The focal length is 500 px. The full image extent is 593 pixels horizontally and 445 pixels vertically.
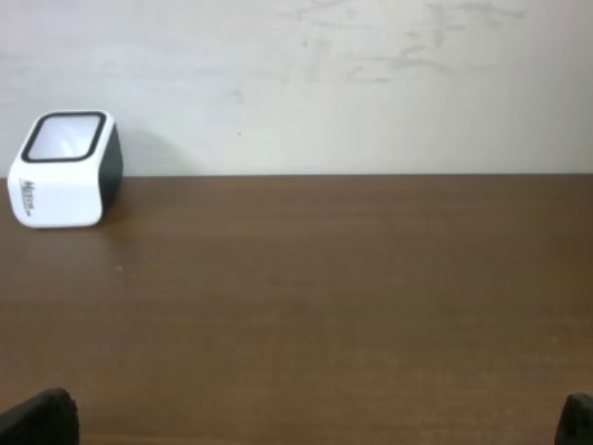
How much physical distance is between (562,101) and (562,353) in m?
0.35

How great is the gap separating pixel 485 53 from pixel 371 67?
0.13 m

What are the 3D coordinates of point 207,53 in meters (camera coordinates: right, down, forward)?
(-0.099, -0.189, 0.569)

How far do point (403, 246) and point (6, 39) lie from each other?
49.1cm

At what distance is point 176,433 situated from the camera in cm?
29.6

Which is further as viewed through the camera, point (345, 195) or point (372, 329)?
point (345, 195)

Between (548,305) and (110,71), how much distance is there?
515 mm

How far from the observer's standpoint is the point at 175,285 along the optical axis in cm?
43.0

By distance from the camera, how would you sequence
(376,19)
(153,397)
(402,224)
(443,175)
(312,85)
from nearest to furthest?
(153,397), (402,224), (376,19), (312,85), (443,175)

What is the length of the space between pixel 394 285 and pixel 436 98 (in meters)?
0.27

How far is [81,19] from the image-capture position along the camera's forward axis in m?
0.56

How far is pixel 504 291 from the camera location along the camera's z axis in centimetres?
40.7

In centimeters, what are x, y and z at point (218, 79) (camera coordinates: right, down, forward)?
(-8.8, -16.4, 58.2)

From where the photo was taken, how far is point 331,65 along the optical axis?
57.0 cm

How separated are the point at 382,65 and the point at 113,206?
0.34 meters

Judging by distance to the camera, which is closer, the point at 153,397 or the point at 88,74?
the point at 153,397

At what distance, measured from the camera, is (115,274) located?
1.469 feet

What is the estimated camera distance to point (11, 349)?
36.5 centimetres

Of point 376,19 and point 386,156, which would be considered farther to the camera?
point 386,156

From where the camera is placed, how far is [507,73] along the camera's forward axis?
0.56 metres

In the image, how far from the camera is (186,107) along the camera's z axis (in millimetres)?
600

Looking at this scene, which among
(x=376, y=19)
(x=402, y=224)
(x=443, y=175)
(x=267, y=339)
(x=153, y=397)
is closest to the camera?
(x=153, y=397)

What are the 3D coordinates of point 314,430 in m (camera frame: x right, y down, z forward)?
(0.011, 0.123, 0.294)
